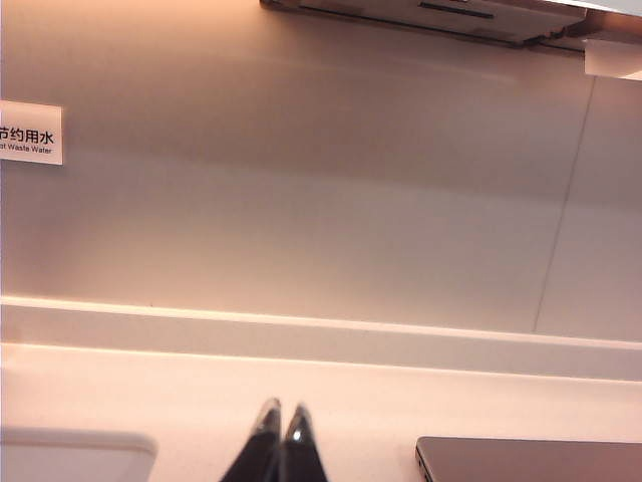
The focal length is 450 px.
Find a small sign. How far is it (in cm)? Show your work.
Pixel: (31, 132)
Opposite edges: (32, 103), (32, 162)
Size in pixels = 162 − 103 = 59 px
Real size ≈ 6.1 cm
Depth = focal length × real size / size in pixels = 450 × 6.1 / 59 = 46.5 cm
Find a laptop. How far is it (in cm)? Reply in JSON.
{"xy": [531, 459], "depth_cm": 40.5}
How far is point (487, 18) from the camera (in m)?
0.43
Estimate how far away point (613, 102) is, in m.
0.55
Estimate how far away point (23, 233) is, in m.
0.51
